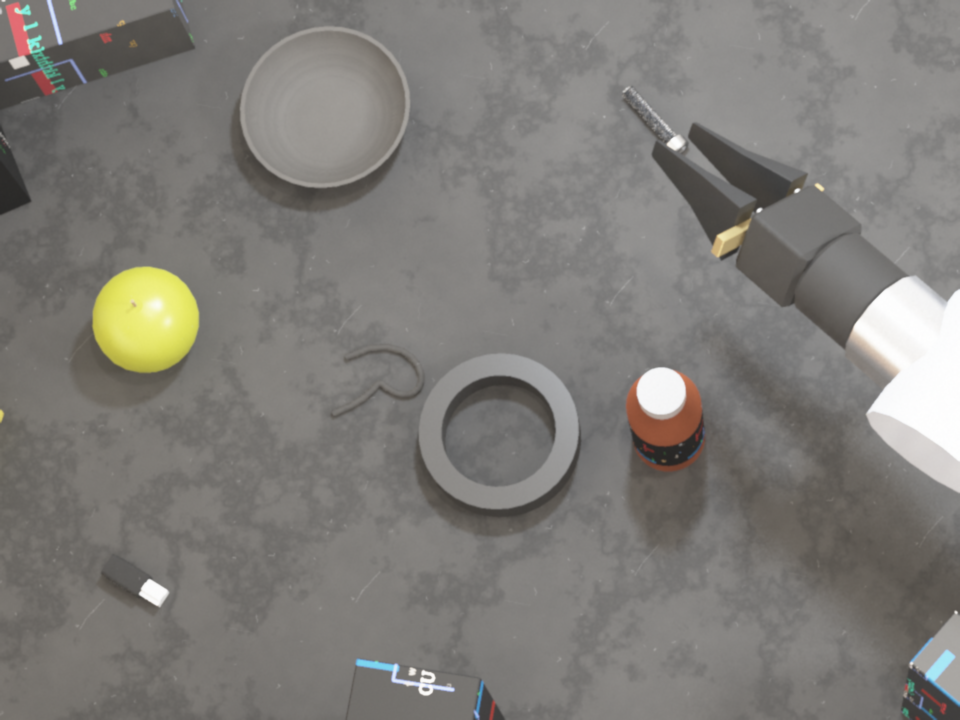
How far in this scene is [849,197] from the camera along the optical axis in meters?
2.034

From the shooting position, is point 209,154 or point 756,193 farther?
point 209,154

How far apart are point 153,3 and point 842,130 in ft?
1.558

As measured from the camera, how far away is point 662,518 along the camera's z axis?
6.520ft

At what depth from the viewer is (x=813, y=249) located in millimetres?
1764

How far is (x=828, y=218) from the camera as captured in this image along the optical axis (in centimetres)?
178.6

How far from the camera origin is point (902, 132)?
2.043 m

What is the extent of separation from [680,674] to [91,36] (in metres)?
0.585

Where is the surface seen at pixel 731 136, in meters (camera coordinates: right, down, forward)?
(0.171, -0.152, 2.055)

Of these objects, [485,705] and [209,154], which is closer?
[485,705]

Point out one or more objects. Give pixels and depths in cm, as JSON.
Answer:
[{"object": "plug", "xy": [133, 580], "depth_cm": 200.0}]

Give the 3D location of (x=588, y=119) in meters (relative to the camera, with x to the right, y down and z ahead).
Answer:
(0.074, -0.165, 2.069)

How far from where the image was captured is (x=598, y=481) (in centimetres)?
199.8

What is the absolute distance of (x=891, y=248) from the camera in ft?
6.632

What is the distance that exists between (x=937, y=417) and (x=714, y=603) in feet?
1.044

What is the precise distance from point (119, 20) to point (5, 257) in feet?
0.606

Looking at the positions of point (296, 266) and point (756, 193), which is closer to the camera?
point (756, 193)

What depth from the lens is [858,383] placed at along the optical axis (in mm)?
1999
